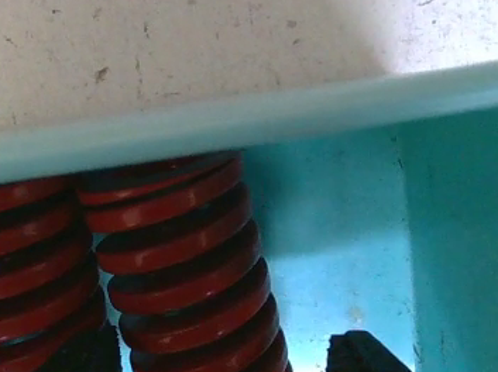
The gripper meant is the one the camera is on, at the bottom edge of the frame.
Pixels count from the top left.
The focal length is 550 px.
end-effector offset to the large red spring at (179, 247): 0.01 m left / 0.02 m up / 0.00 m forward
lateral gap from the fingertips to the smaller red spring at (16, 285): 0.04 m left
Up/down to aim the fingers at the smaller red spring at (16, 285) (camera frame): up
